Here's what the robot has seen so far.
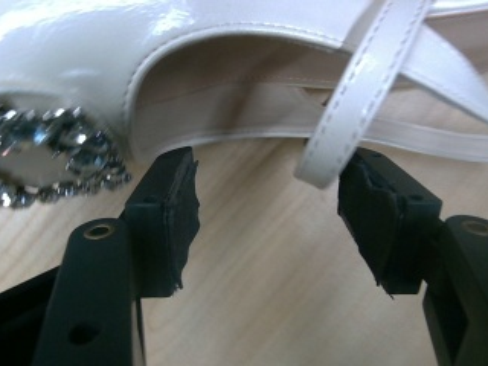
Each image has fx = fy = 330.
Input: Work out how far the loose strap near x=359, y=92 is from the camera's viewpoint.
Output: Roughly 7.6cm.
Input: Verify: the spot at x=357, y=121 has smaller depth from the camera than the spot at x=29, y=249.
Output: Yes.
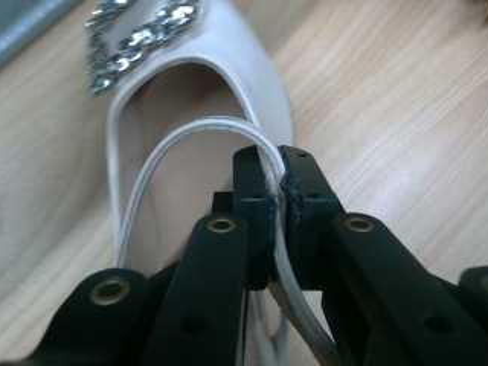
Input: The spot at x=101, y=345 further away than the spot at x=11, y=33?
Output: No.
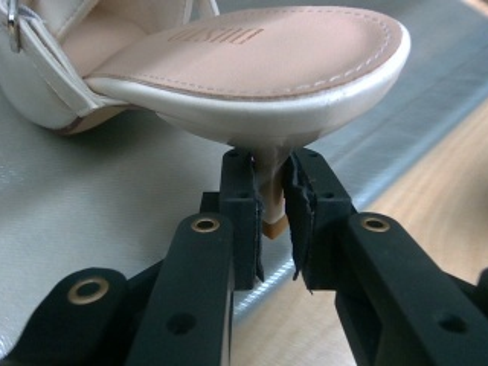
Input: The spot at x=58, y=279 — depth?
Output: Roughly 12.2cm.
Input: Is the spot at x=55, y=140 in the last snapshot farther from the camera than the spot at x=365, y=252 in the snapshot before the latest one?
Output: Yes.
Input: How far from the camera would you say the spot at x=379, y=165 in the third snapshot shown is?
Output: Roughly 16.4cm.
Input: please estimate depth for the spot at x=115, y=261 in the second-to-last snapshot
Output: Roughly 15.3cm.
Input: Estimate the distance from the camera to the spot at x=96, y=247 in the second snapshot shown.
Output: Roughly 16.0cm.
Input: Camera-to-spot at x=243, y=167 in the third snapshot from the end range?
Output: Roughly 15.0cm.
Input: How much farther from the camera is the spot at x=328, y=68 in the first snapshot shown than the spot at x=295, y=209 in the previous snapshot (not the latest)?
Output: 4.5cm.
